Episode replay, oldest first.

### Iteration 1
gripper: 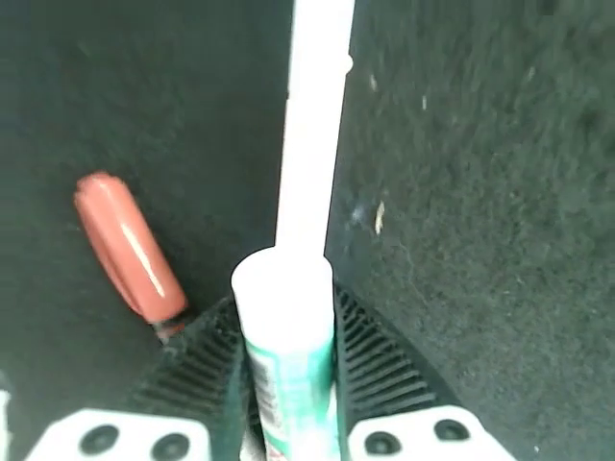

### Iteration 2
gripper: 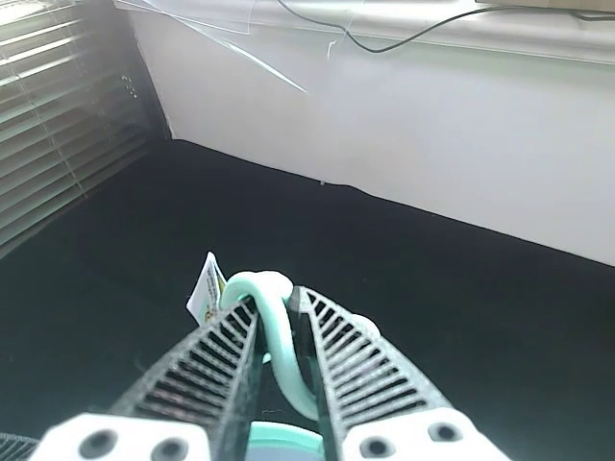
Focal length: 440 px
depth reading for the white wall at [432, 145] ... 19.7 inches
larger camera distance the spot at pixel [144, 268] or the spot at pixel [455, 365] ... the spot at pixel [144, 268]
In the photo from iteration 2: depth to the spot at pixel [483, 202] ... 20.3 inches
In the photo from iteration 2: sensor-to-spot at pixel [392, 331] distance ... 19.2 inches
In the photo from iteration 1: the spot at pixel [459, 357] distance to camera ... 5.8 inches
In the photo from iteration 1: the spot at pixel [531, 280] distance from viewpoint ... 5.5 inches
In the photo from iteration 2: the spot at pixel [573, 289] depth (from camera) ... 19.7 inches
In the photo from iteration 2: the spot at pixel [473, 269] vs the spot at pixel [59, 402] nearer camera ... the spot at pixel [59, 402]
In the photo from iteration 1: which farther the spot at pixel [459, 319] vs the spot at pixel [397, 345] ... the spot at pixel [459, 319]
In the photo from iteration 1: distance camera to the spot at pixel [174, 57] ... 5.2 inches
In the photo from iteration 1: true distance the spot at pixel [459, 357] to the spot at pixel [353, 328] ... 2.3 inches
